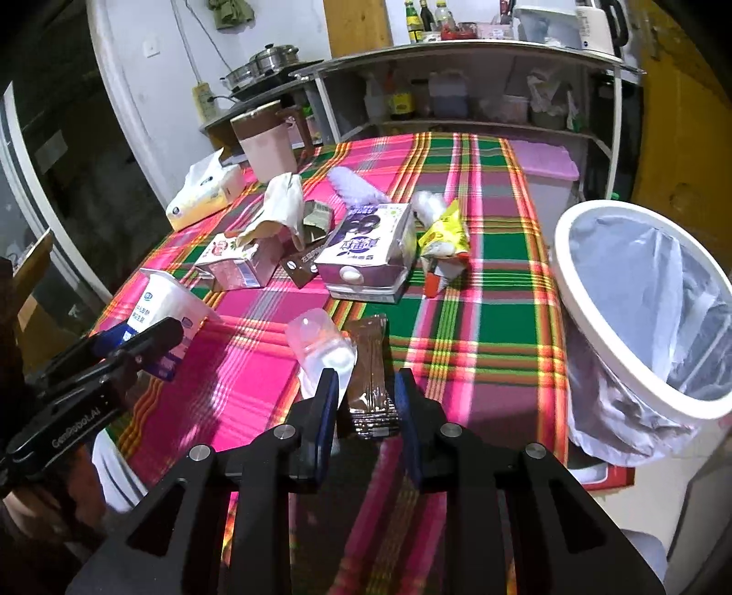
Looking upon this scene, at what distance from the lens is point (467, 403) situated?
0.130m

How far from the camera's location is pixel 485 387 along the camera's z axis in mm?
132

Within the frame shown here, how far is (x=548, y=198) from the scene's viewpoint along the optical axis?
70.3 cm

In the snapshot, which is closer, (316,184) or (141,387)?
(141,387)

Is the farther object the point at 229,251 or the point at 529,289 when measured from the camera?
the point at 229,251

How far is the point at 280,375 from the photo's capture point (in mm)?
168

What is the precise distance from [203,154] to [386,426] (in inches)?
61.71

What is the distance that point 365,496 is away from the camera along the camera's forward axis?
0.362 ft

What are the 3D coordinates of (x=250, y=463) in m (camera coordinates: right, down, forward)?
(-0.030, 0.041, 0.062)

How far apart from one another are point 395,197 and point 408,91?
1028mm

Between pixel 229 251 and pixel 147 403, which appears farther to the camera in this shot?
pixel 229 251

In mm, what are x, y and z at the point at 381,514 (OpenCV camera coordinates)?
(8, 94, 103)

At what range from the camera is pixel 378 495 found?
109 millimetres

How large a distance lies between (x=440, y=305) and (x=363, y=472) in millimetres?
110

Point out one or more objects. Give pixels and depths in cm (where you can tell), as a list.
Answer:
- bin (640, 293)
- brown wrapper (370, 372): 11.8 cm

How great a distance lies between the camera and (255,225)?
0.674ft

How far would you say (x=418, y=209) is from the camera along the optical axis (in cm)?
22.9

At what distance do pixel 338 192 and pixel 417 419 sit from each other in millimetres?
261
